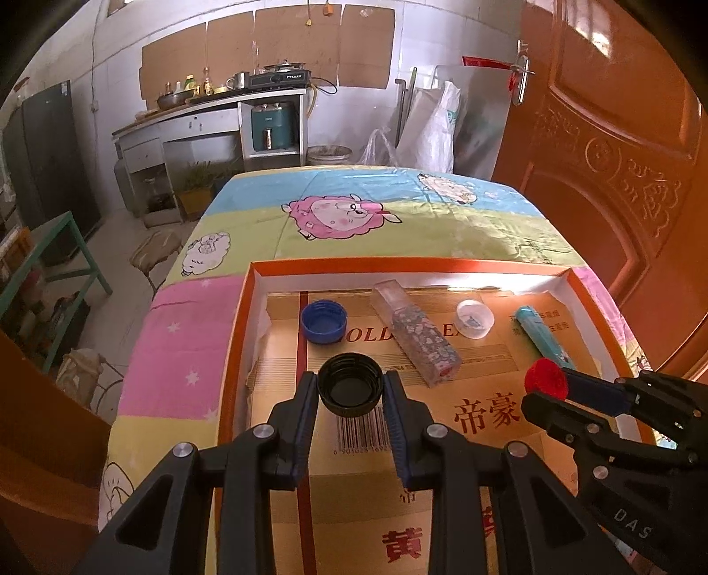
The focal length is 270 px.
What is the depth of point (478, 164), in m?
1.166
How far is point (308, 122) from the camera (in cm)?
144.5
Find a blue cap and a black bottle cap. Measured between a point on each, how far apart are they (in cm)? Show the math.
Blue cap: pixel (323, 320), depth ≈ 18.0 cm
Black bottle cap: pixel (350, 380), depth ≈ 12.5 cm
Offset in the image plane ≈ 3.2 cm
Depth offset = 18.0 − 12.5 = 5.5 cm
Straight-line distance = √(offset in the image plane² + depth offset²) = √(3.2² + 5.5²) = 6.4 cm
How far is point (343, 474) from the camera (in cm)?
12.0
